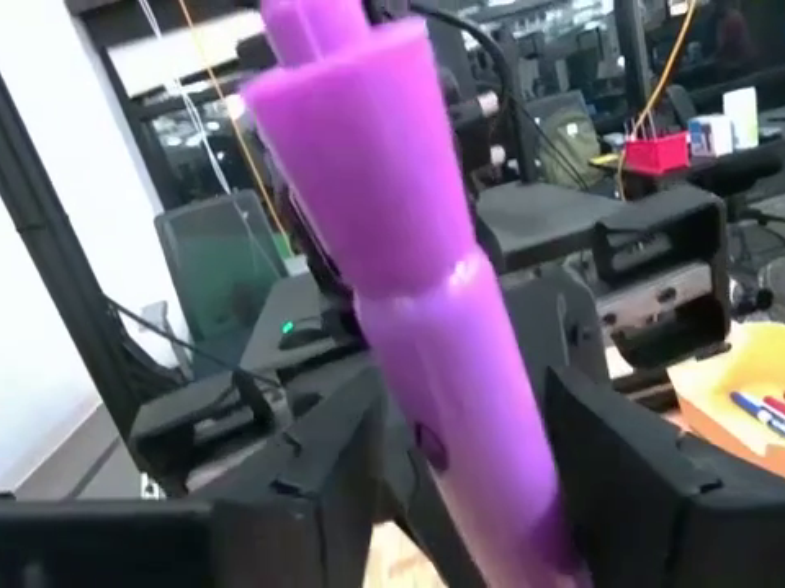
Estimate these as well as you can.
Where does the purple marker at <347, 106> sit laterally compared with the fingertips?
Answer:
Left: 2 cm
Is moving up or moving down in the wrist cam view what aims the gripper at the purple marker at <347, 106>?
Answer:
Up
